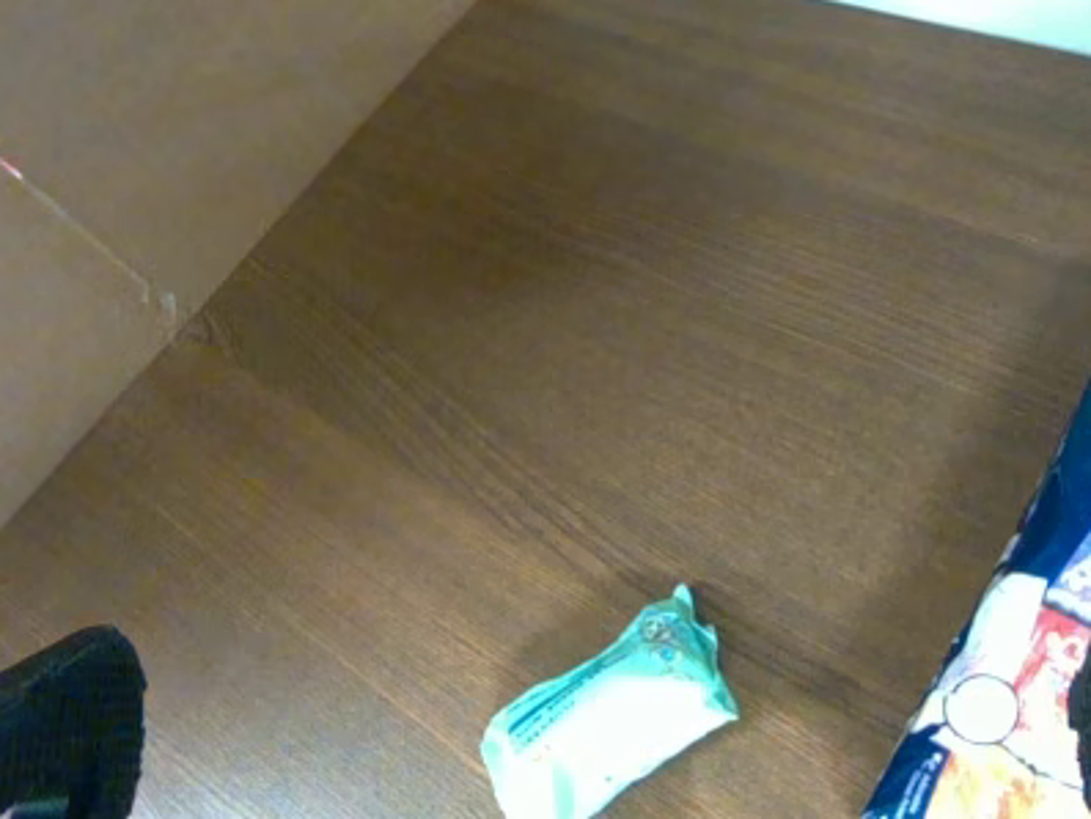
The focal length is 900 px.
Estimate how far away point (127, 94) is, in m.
0.517
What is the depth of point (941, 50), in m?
0.574
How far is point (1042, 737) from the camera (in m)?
0.314
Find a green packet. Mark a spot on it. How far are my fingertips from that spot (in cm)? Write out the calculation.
Where the fingertips would meet: pixel (633, 675), depth ~ 9.5 cm
Green packet: pixel (600, 724), depth ~ 37.2 cm
Forward = object depth - fingertip depth = 37.2 - 9.5 = 27.7 cm
Right of the fingertips ~ -1.7 cm
Down from the fingertips ~ 11.8 cm
Distance = sqrt(forward**2 + right**2 + down**2) = sqrt(27.7**2 + (-1.7)**2 + 11.8**2) = 30.2 cm
